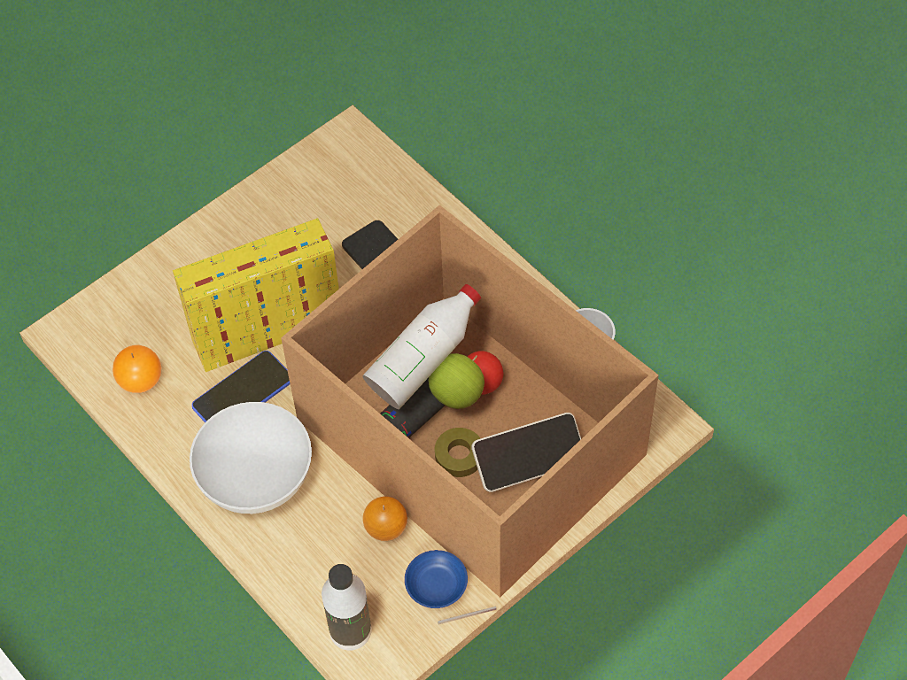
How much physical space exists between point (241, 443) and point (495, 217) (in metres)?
1.173

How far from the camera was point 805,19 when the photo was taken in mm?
3784

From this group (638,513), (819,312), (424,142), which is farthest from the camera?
(424,142)

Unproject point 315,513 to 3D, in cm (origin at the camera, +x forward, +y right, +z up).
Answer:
(244.2, -19.1, -24.0)

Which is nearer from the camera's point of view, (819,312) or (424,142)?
(819,312)

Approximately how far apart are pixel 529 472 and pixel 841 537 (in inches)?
36.34

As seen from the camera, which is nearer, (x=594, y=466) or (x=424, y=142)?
(x=594, y=466)

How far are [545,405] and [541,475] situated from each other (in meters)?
0.119

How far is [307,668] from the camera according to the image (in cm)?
303.0

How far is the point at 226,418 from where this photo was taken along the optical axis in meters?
2.468

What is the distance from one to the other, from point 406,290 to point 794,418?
1.055 meters

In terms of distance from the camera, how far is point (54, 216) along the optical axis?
3.551 metres

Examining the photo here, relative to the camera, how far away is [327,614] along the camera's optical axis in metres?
2.263

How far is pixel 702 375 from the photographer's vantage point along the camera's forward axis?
3321 mm

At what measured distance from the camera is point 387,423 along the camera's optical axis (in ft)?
7.423

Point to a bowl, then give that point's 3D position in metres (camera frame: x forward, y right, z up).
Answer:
(251,457), at (2.486, -0.286, -0.166)

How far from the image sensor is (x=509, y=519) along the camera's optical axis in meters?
2.194

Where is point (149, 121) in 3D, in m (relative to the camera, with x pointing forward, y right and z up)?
(3.675, -0.635, 0.456)
